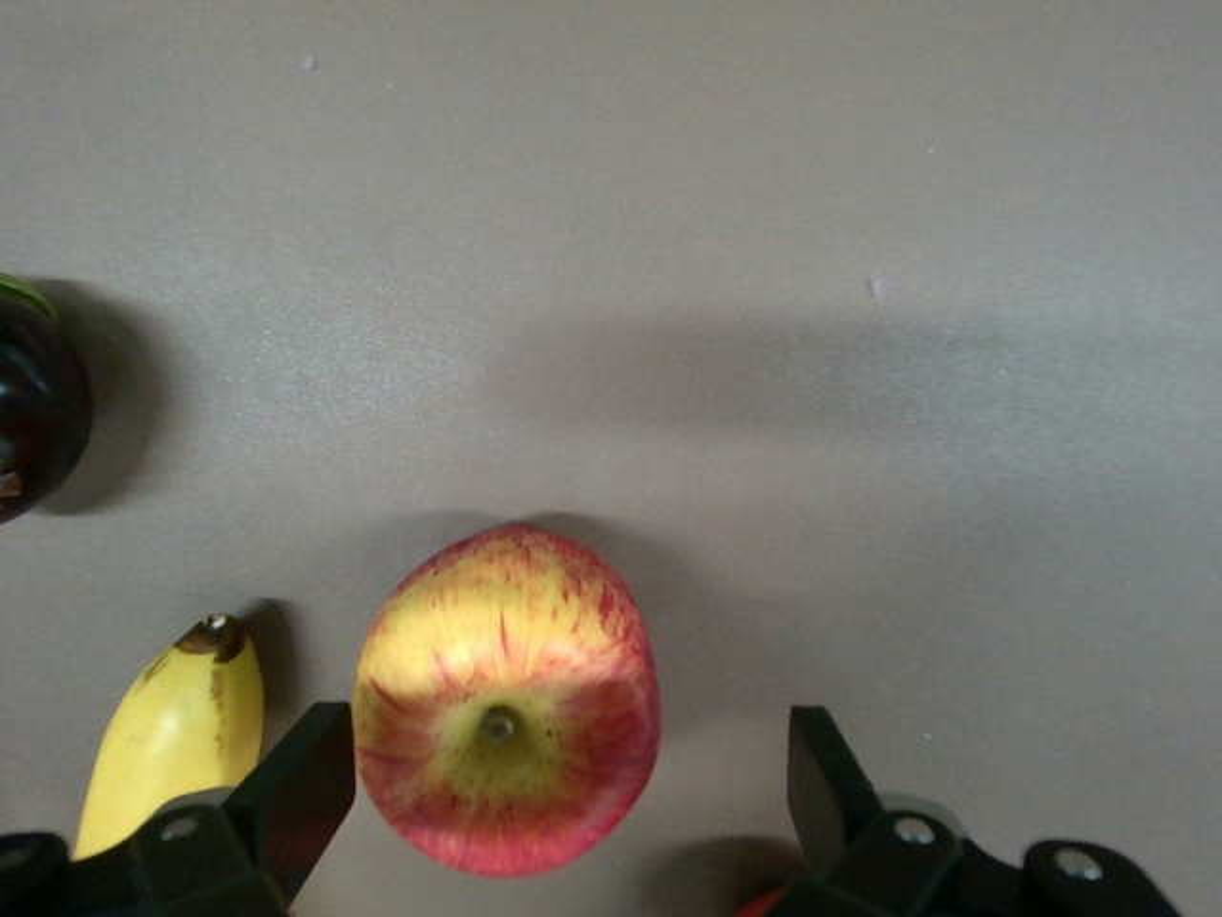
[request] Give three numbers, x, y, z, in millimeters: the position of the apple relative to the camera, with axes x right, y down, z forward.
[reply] [-23, 48, 152]
